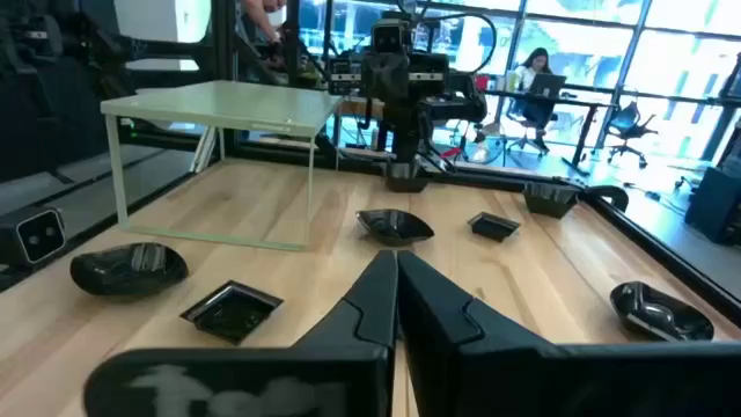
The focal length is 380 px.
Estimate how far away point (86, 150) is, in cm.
306.3
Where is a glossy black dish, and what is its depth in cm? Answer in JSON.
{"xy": [395, 226], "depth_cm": 49.2}
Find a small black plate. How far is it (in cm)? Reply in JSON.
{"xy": [227, 314], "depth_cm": 32.2}
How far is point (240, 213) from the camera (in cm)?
53.2
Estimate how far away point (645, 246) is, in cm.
55.8
